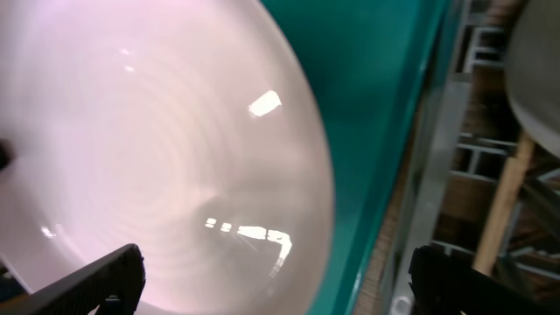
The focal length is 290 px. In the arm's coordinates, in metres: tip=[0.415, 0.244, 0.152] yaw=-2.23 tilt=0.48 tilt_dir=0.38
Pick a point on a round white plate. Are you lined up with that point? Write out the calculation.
Round white plate: pixel (162, 128)
Where the gripper would land: (356, 166)
Offset right in the picture: about -0.052 m
Offset up in the picture: about 0.042 m
Picture right, in the arm's axes = (cos(yaw), sin(yaw)) = (cos(-2.23), sin(-2.23)) = (-0.612, -0.790)
Picture up, in the arm's axes = (-sin(yaw), cos(yaw)) = (0.790, -0.612)
Move = offset right * picture right + offset up * picture up = -0.052 * (-0.612, -0.790) + 0.042 * (0.790, -0.612) = (0.065, 0.015) m
Target = tip + move = (0.415, 0.244) + (0.065, 0.015) = (0.480, 0.259) m
Length of the move = sqrt(0.065^2 + 0.015^2) = 0.067 m
Lined up (within 0.02 m)? 0.067 >= 0.02, so no
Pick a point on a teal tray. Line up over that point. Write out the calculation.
Teal tray: pixel (360, 39)
Where the gripper would land: (356, 166)
Offset right in the picture: about -0.002 m
Offset up in the picture: about 0.099 m
Picture right, in the arm's axes = (cos(yaw), sin(yaw)) = (cos(-2.23), sin(-2.23)) = (-0.612, -0.790)
Picture up, in the arm's axes = (-sin(yaw), cos(yaw)) = (0.790, -0.612)
Move = offset right * picture right + offset up * picture up = -0.002 * (-0.612, -0.790) + 0.099 * (0.790, -0.612) = (0.079, -0.059) m
Target = tip + move = (0.415, 0.244) + (0.079, -0.059) = (0.494, 0.185) m
Length of the move = sqrt(0.079^2 + (-0.059)^2) = 0.099 m
Lined up before moving (within 0.02 m)? 0.099 >= 0.02, so no
